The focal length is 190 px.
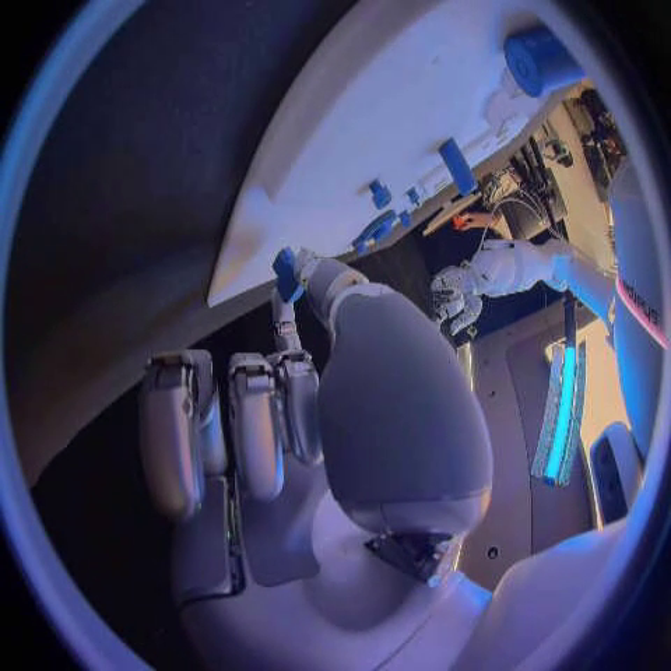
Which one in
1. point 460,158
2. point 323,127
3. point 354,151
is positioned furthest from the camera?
point 460,158

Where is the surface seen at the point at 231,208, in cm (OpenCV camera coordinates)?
(-5.5, -5.6, 8.7)

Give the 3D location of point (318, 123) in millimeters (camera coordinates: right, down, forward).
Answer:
(-4, -61, 51)

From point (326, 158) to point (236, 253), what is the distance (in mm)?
83

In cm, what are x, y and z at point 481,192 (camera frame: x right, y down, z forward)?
(119.1, -90.8, 103.5)

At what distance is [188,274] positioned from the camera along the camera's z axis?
0.104m

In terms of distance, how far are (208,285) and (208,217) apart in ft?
0.222

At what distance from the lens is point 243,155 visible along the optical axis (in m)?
0.063

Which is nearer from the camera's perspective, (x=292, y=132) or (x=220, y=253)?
(x=292, y=132)

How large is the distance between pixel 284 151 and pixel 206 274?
0.097 m

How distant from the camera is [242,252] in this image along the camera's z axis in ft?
0.400

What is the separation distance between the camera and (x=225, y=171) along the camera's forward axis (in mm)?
64

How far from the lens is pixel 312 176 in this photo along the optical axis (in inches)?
2.99

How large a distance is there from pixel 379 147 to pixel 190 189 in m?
0.093

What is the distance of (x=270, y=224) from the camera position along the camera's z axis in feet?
0.378

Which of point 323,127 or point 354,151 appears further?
point 354,151

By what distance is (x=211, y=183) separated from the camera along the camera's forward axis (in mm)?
64

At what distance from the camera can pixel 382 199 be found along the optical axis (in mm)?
113

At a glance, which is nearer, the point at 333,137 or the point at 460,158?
the point at 333,137

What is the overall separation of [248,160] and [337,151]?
0.133 ft

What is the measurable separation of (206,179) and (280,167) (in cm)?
3.3

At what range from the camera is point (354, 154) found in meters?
0.076

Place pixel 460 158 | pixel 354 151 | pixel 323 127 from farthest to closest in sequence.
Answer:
1. pixel 460 158
2. pixel 354 151
3. pixel 323 127
